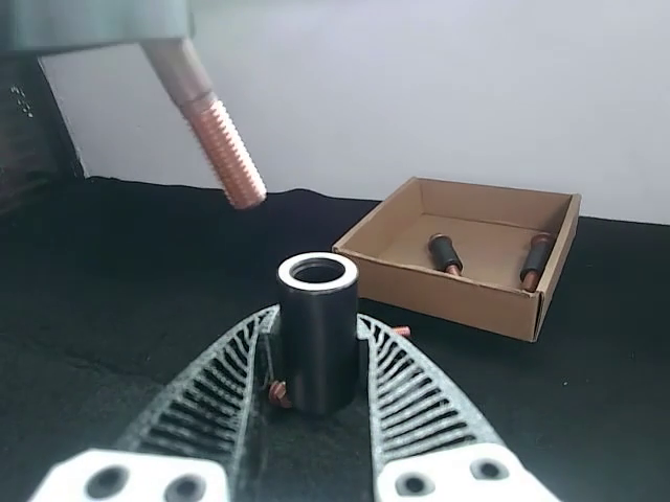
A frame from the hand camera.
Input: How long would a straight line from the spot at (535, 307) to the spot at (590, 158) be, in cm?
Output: 19.7 cm
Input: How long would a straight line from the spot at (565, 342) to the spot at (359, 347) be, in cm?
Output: 25.3 cm
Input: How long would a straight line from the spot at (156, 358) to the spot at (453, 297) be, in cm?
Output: 23.3 cm
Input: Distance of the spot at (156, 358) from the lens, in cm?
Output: Around 37.4 cm.
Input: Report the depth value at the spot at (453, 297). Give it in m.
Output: It's roughly 0.336 m from the lens.
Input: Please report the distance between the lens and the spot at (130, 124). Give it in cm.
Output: The depth is 65.9 cm.
